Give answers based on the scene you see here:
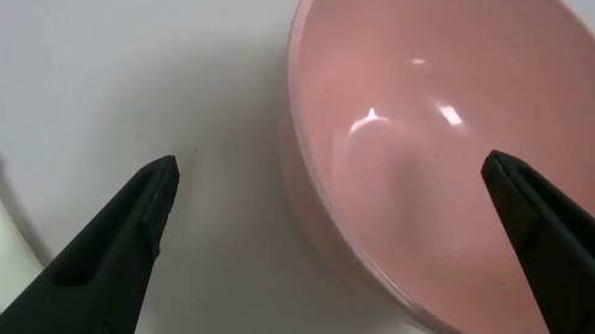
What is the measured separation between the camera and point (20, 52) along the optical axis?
169mm

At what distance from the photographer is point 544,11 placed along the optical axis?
0.543ft

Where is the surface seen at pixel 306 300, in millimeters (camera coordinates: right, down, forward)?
(4, 58, 169)

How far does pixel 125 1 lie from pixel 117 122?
0.062m

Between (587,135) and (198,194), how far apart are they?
0.541ft

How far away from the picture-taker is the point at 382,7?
0.561 feet

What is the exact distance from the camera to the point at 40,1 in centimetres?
17.9

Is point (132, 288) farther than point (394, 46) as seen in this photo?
No

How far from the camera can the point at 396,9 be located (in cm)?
17.3

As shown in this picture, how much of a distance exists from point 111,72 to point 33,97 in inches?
1.25

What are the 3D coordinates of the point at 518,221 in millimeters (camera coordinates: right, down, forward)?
(60, 15, 105)

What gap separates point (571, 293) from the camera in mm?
84

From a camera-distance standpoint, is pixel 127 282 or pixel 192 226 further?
pixel 192 226

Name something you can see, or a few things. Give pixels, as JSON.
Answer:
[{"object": "bowl", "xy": [477, 149]}]

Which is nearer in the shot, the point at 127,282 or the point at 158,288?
the point at 127,282

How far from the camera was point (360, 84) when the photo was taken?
188 mm

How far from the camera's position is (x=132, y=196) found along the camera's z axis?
4.17 inches

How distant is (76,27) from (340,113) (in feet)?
0.402
